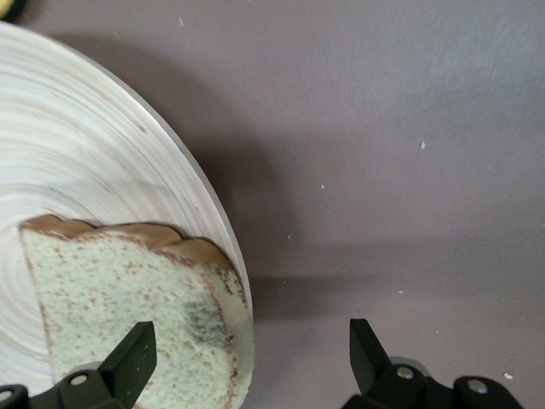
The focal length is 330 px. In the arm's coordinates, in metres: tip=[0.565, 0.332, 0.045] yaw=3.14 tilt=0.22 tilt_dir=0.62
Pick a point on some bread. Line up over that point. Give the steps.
Bread: at (106, 279)
Where the gripper would land: (252, 325)
Error right in the image: about -0.078 m
Error up in the image: about 0.020 m
Image right, in the arm's axes = (cos(yaw), sin(yaw)) = (cos(3.14), sin(3.14)) = (-1.000, 0.002)
Image up, in the arm's axes = (-sin(yaw), cos(yaw)) = (-0.002, -1.000)
Move = error right * image right + error up * image up = -0.078 * (-1.000, 0.002) + 0.020 * (-0.002, -1.000) = (0.078, -0.020) m
Target = tip + move = (0.565, 0.332) + (0.078, -0.020) = (0.643, 0.312) m
Distance to move = sqrt(0.078^2 + (-0.020)^2) = 0.081 m
Lined up already (within 0.02 m)? 0.081 >= 0.02, so no
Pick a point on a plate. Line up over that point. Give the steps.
Plate: at (89, 155)
Where the gripper would land: (252, 325)
Error right in the image: about -0.093 m
Error up in the image: about 0.082 m
Image right, in the arm's axes = (cos(yaw), sin(yaw)) = (cos(3.14), sin(3.14)) = (-1.000, 0.002)
Image up, in the arm's axes = (-sin(yaw), cos(yaw)) = (-0.002, -1.000)
Move = error right * image right + error up * image up = -0.093 * (-1.000, 0.002) + 0.082 * (-0.002, -1.000) = (0.093, -0.082) m
Target = tip + move = (0.565, 0.332) + (0.093, -0.082) = (0.658, 0.250) m
Distance to move = sqrt(0.093^2 + (-0.082)^2) = 0.124 m
Lined up already (within 0.02 m)? 0.124 >= 0.02, so no
